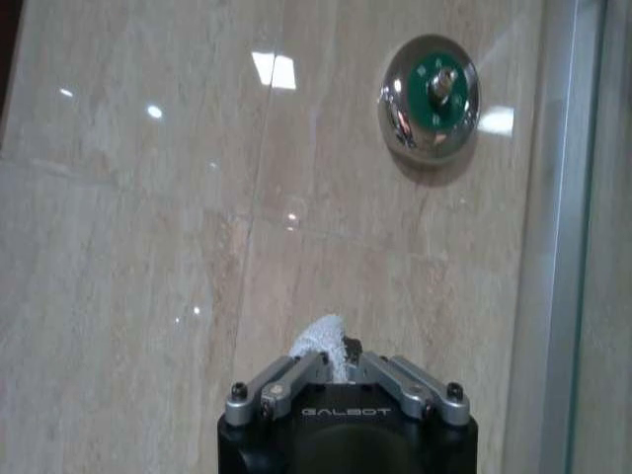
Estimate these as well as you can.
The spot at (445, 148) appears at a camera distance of 28.4 cm.
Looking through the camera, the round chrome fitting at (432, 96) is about 27.3 cm away.
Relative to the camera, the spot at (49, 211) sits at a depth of 30.3 cm.
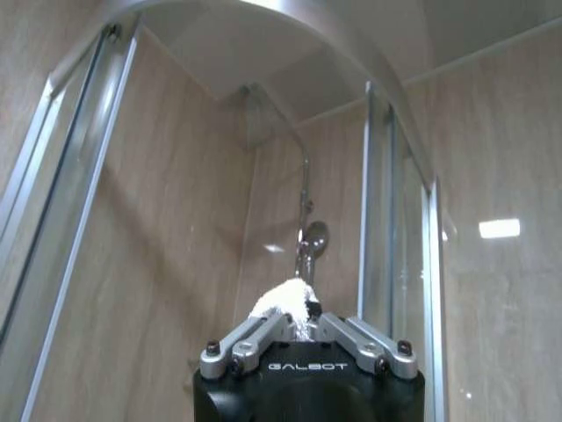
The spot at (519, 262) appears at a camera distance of 75.1 cm.
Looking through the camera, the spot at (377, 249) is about 57.8 cm away.
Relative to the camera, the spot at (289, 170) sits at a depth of 132.1 cm.
